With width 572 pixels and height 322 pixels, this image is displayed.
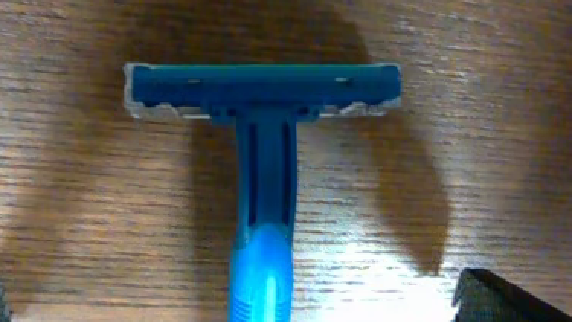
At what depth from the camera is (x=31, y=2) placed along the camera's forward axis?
0.073 m

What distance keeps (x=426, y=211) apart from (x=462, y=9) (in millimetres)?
39

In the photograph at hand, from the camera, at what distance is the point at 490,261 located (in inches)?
4.33

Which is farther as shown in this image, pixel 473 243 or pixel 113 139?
pixel 473 243

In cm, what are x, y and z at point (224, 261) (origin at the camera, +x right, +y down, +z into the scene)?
(-1.2, 2.0, 10.0)

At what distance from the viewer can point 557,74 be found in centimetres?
9.3

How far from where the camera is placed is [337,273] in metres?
0.106

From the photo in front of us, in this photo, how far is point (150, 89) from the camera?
7.3 centimetres

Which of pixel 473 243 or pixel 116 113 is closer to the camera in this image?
pixel 116 113

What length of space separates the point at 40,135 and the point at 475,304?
8.3 centimetres

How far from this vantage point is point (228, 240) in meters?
0.098

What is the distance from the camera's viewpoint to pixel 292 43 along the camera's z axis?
82 millimetres

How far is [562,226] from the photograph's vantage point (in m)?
0.109

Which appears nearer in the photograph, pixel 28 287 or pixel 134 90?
pixel 134 90

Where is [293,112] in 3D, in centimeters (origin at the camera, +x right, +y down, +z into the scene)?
(0.1, -0.8, 7.6)

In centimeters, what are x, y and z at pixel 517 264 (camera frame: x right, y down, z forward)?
(4.9, 2.2, 11.2)

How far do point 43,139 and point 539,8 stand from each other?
88 millimetres

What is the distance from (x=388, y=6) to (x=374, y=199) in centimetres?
3.7

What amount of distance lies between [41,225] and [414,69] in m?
0.074

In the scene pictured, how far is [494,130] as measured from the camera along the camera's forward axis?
3.77 inches

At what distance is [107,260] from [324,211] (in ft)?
0.142
